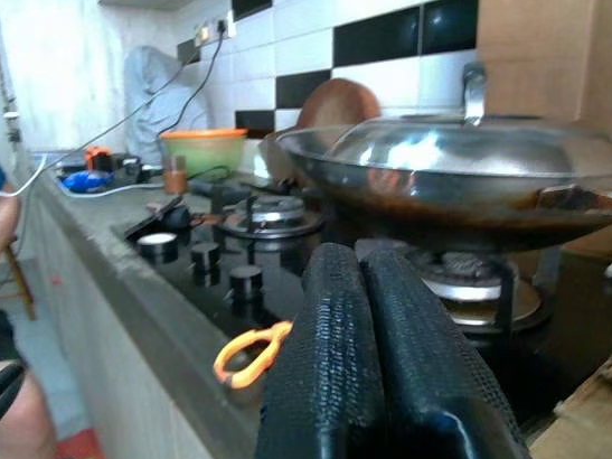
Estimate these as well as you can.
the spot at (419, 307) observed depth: 7.3 cm.
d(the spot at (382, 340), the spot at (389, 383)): 0.8 cm.
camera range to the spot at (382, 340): 7.0 cm.
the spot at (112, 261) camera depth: 63.8 cm.
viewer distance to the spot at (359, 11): 91.9 cm.
